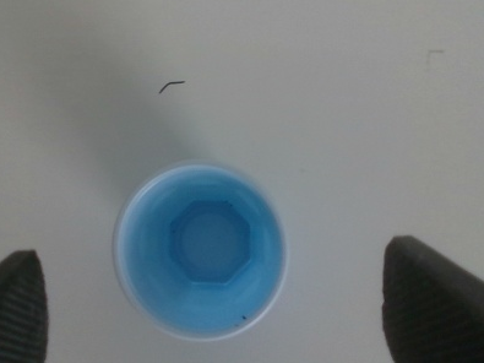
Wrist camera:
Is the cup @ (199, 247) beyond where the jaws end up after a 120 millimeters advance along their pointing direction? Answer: yes
